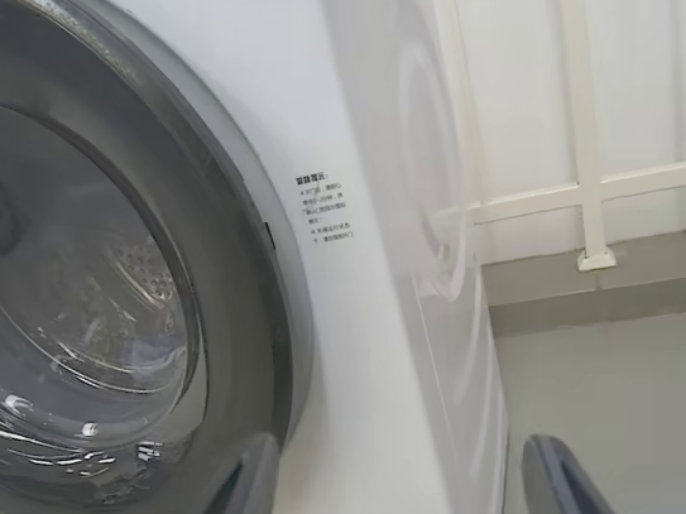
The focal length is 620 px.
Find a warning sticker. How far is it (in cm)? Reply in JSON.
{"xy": [322, 197], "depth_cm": 40.1}
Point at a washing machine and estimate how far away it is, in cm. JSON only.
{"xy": [58, 121], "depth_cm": 40.3}
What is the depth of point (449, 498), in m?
0.50
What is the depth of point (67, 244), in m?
0.51
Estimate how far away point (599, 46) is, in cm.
102.0
